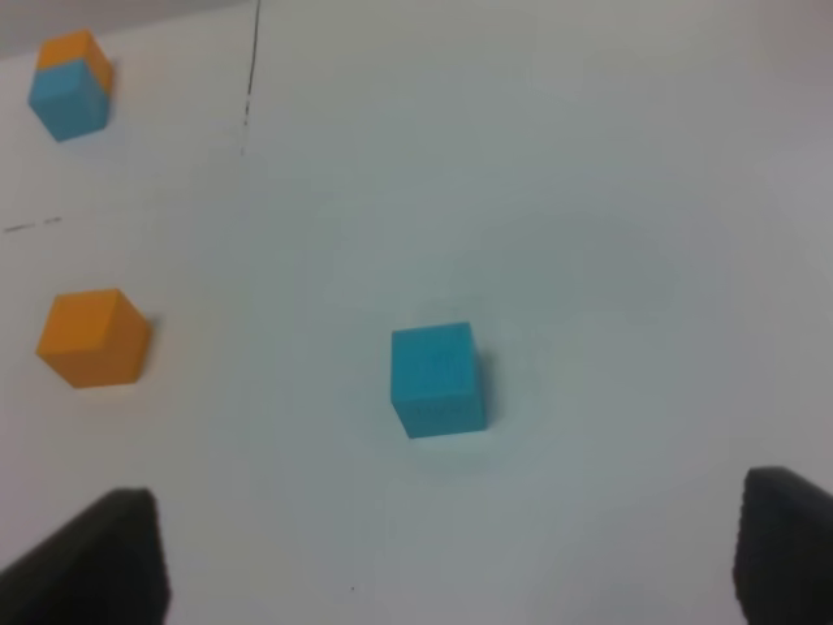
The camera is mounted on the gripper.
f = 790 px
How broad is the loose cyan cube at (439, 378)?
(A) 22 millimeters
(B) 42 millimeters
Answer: (B) 42 millimeters
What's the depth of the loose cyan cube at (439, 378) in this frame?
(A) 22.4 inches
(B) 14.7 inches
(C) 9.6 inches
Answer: (B) 14.7 inches
